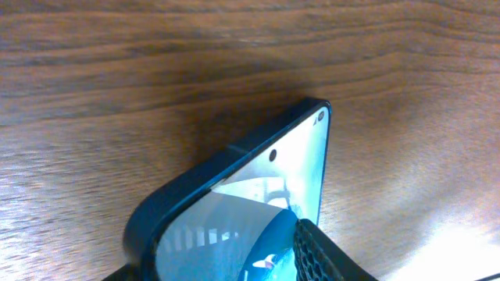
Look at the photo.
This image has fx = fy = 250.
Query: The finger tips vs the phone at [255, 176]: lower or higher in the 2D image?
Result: Lower.
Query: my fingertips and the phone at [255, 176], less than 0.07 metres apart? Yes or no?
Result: Yes.
